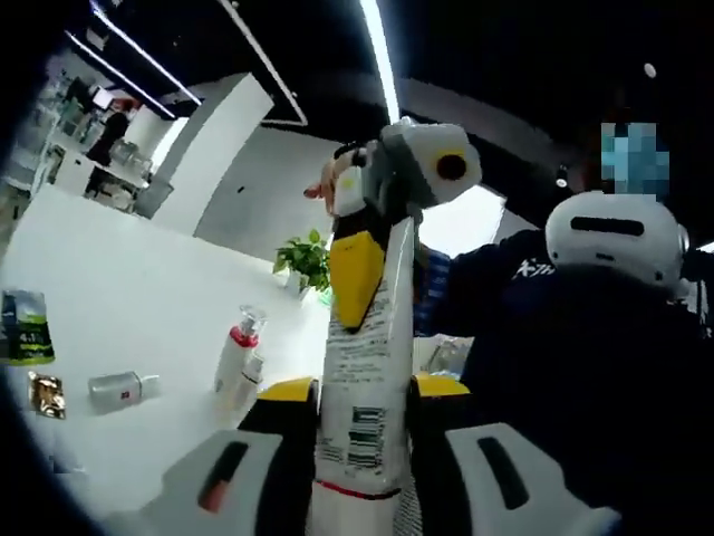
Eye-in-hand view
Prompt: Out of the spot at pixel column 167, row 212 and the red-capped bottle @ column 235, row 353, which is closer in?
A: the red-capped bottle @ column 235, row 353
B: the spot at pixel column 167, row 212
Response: A

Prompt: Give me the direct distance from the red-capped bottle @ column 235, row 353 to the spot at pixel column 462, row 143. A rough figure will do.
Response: 0.3 meters

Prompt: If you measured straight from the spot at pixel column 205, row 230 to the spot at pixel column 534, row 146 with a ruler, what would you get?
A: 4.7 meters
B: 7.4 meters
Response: A

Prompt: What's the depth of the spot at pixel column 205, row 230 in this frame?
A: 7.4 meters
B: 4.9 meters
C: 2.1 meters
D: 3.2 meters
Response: D

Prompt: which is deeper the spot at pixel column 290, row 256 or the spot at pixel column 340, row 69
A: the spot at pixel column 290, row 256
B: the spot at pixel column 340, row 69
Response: B

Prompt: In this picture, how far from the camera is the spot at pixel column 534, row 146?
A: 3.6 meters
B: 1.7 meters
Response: B

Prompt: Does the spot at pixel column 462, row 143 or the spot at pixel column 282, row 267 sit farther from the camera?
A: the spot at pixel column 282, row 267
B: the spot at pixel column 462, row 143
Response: A

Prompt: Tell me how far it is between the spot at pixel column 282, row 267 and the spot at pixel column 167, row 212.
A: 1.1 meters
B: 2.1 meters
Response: B

